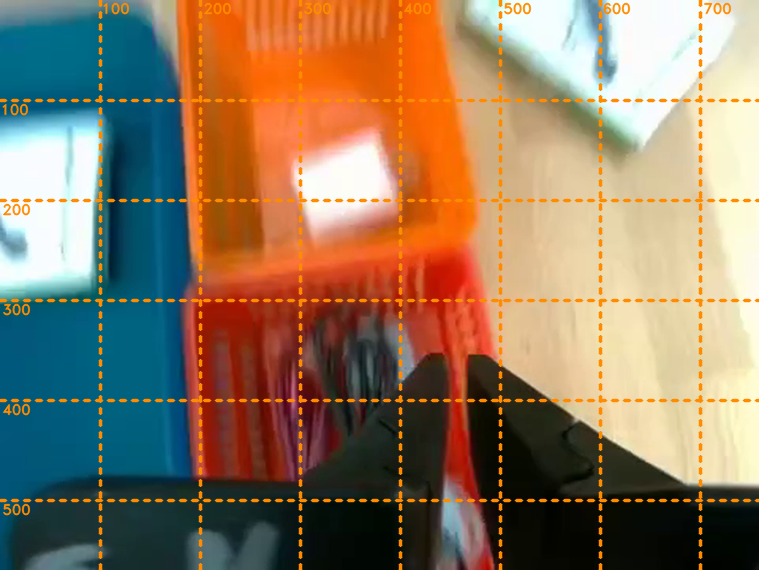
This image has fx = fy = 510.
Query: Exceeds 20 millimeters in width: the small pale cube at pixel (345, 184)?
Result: Yes.
